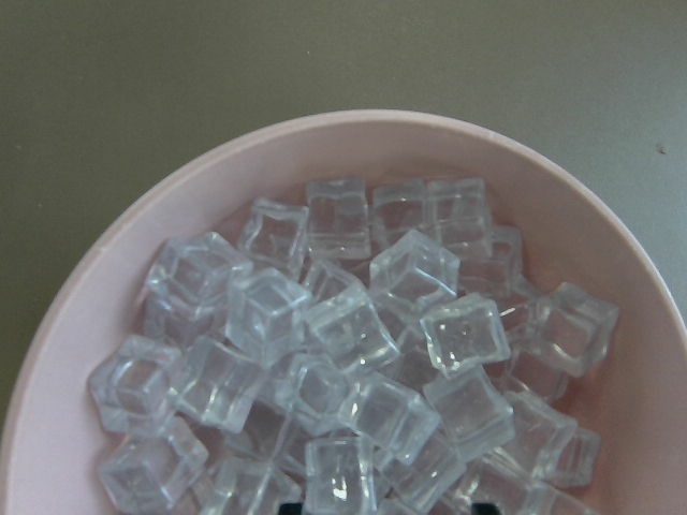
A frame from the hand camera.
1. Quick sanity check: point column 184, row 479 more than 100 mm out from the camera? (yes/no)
Yes
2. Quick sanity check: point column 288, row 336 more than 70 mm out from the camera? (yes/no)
Yes
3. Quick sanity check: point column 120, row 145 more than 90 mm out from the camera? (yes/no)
Yes
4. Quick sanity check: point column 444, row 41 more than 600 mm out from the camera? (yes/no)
No
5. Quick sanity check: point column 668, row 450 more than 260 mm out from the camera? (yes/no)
No
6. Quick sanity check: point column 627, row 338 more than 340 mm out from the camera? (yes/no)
No
